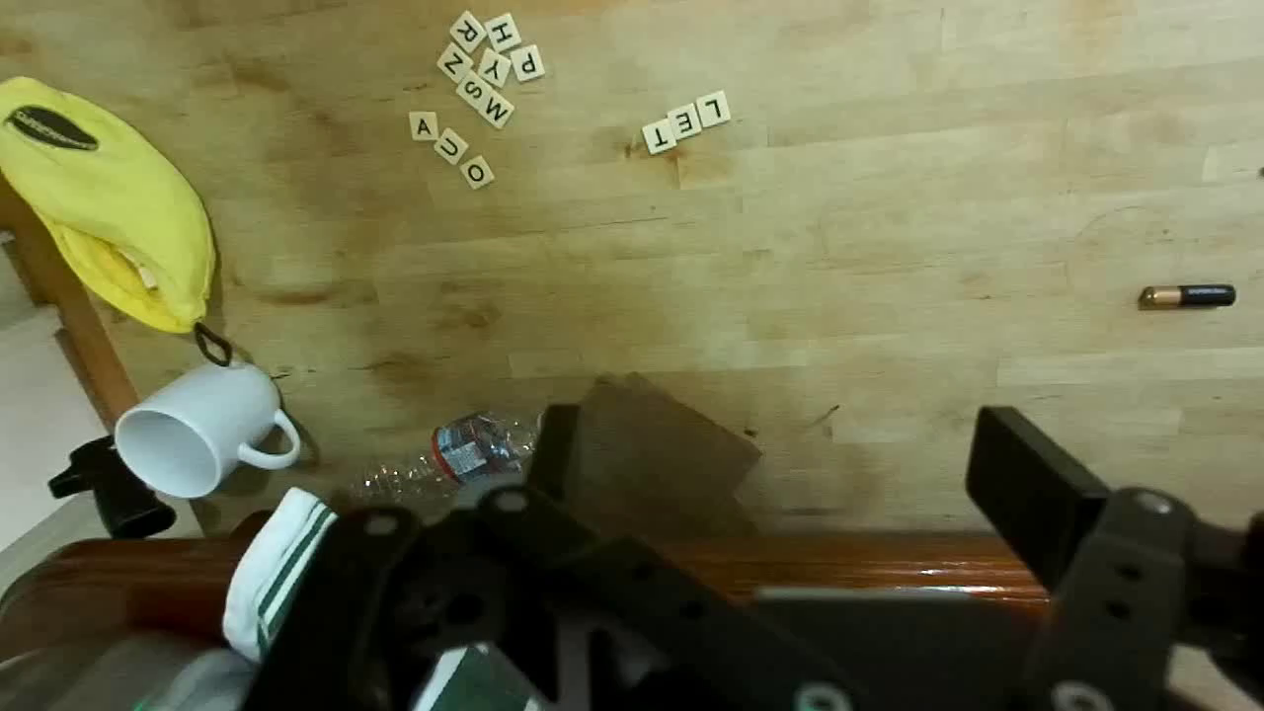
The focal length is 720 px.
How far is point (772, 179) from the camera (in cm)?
48.4
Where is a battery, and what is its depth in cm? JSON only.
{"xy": [1186, 296], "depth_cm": 47.7}
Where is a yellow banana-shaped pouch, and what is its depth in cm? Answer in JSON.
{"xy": [118, 207], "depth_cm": 51.8}
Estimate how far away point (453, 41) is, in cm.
47.1
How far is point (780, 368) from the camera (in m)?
0.550
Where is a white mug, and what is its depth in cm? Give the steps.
Pixel: (202, 430)
Opposite edges: (184, 374), (222, 481)
Span in pixels = sqrt((222 - 184)^2 + (481 - 374)^2) = 114 px
Real span: about 9.3 cm
Depth = focal length * real span / span in pixels = 720 * 9.3 / 114 = 58.7 cm
